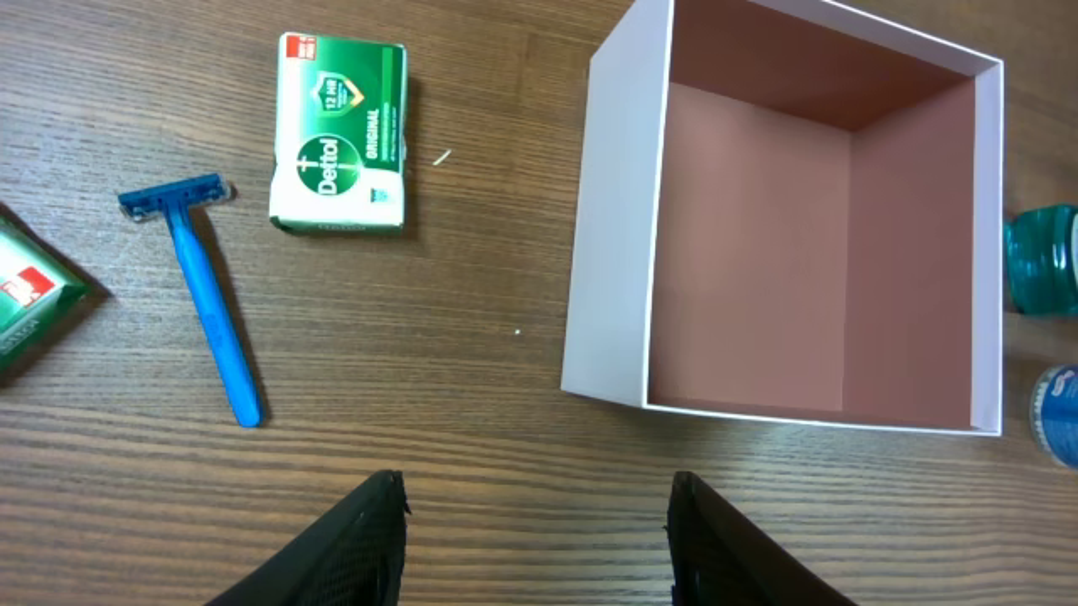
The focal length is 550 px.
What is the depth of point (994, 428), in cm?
25.7
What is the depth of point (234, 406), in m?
0.24
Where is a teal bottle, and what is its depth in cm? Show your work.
Position in the image: (1041, 233)
Edges: (1040, 209), (1040, 313)
Apparent size = 313 - 209 = 104 px
Real size ≈ 7.4 cm
Depth = focal length × real size / apparent size = 550 × 7.4 / 104 = 39.1 cm
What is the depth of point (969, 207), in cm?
28.2
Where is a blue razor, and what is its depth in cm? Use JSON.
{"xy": [170, 199], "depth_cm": 23.5}
